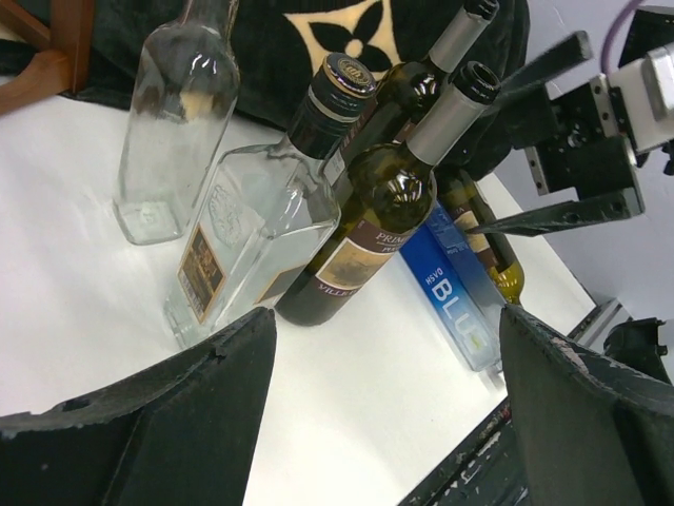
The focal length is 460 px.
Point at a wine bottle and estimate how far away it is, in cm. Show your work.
Location: (385, 190)
Edge pixels: (350, 166), (423, 221)
Size in pixels = √((423 − 350)² + (221 − 166)²) = 91 px
Physical size ≈ 6.8 cm
Depth = focal length × physical size ÷ size in pixels = 460 × 6.8 ÷ 91 = 34.4 cm
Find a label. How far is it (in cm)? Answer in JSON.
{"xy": [370, 245], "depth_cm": 35.2}
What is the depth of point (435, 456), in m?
0.459
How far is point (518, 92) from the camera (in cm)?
35.0
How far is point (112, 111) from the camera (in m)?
0.473
